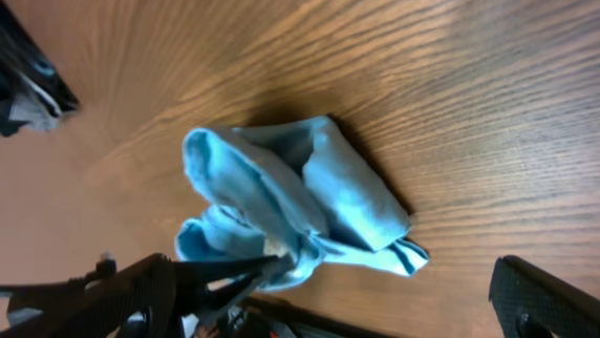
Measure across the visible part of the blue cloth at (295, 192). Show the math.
True size: about 12.4 cm
Opposite edges: (289, 122), (304, 280)
Apparent size = sqrt((304 - 289)^2 + (280 - 122)^2) = 159 px
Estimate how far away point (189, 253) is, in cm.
27.3
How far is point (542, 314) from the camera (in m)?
0.07
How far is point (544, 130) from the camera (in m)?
0.18
